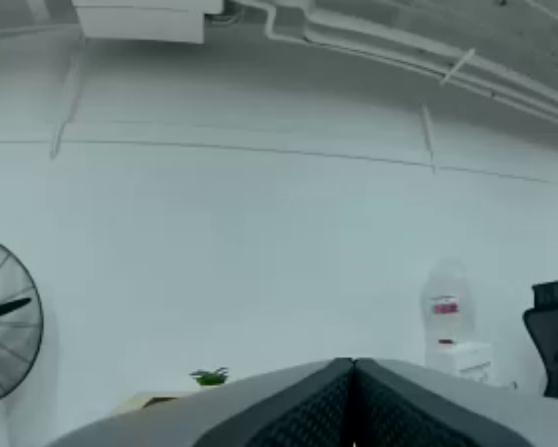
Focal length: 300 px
- What's the camera depth reading for the spot at (545, 163)?
Options: 3.8 feet | 7.5 feet
- 7.5 feet
- Can you tell how far the spot at (110, 297) is from the camera?
Options: 7.7 feet | 12.0 feet | 18.7 feet | 5.0 feet
- 5.0 feet
- How far does the camera sit from the spot at (171, 235)?
Options: 5.4 feet | 16.7 feet | 29.2 feet | 9.5 feet
- 5.4 feet
- Where along the depth axis is the spot at (481, 62), counting from the camera?
Options: 9.8 feet | 5.5 feet
- 5.5 feet
- Quick one: depth of the spot at (211, 28)?
Options: 4.9 feet | 15.3 feet | 7.2 feet | 10.5 feet
- 7.2 feet
- Can you tell me which is farther away, the spot at (445, 348) or the spot at (421, 253)?
Options: the spot at (421, 253) | the spot at (445, 348)
- the spot at (421, 253)
